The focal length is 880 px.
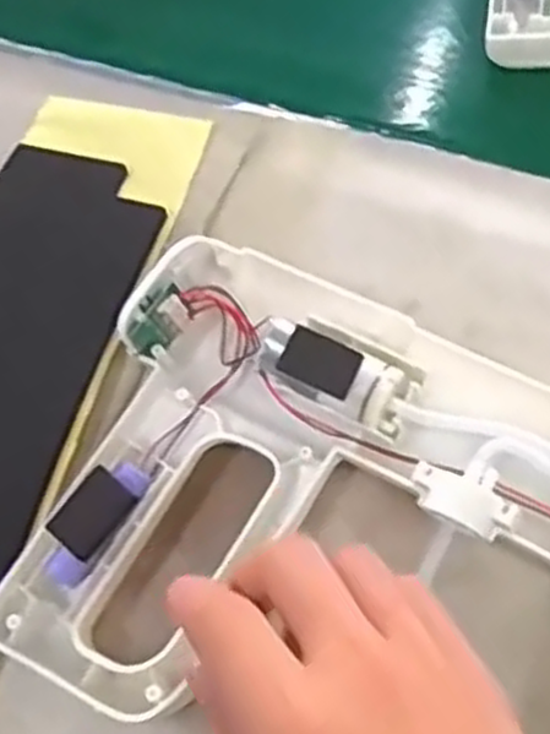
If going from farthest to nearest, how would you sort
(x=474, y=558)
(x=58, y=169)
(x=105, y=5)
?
(x=105, y=5)
(x=58, y=169)
(x=474, y=558)

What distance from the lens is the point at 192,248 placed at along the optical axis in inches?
15.20

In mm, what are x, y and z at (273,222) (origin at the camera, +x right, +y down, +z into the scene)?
(-1, -71, 427)

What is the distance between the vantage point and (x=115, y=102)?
47.4 centimetres

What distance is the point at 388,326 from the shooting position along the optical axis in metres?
0.378

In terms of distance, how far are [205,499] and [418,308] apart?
0.409 ft

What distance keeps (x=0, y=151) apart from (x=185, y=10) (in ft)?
0.475

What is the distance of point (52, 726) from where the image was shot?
37.2 centimetres

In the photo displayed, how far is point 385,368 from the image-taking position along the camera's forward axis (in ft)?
1.189

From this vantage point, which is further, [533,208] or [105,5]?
[105,5]

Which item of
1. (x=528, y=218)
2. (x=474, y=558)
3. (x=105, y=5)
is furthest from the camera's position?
(x=105, y=5)

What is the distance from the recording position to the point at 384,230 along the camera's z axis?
1.359 feet

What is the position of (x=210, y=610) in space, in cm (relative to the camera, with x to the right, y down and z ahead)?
(-1.7, 6.6, 26.3)

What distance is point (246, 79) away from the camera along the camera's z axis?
20.06 inches

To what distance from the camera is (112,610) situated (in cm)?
38.3

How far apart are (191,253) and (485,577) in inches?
7.14

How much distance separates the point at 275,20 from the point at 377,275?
0.196 metres

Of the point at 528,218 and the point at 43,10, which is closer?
the point at 528,218

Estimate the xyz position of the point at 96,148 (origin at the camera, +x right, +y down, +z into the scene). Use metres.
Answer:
(-0.093, -0.115, 0.462)

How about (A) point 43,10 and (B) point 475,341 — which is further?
(A) point 43,10

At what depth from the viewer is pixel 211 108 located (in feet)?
1.508

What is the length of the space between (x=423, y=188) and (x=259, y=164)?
3.38 inches

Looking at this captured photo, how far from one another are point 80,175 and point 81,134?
0.026 metres
